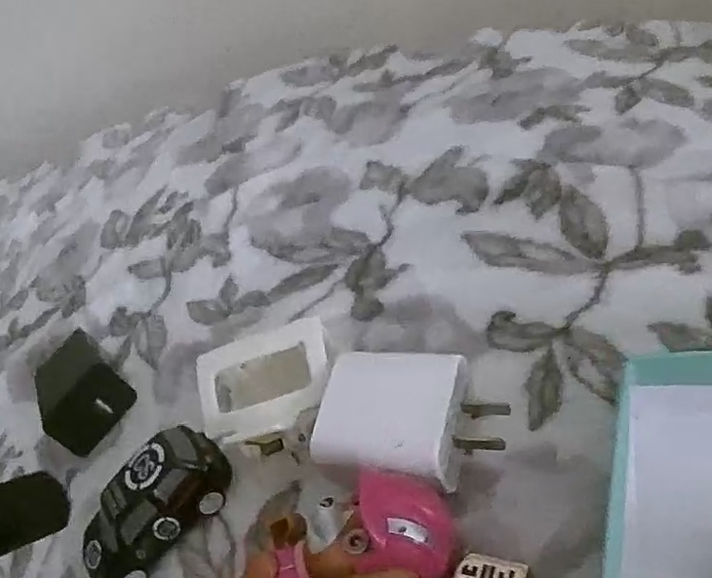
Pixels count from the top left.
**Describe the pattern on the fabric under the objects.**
It has grey leaves and flowers on a white background.

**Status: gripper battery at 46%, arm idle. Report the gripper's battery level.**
46%

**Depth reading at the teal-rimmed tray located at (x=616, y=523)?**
12.4 centimeters

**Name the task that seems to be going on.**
Possibly sorting small items into a tray

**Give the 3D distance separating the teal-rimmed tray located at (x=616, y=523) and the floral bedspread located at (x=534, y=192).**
15.8 centimeters

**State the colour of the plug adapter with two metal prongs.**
White

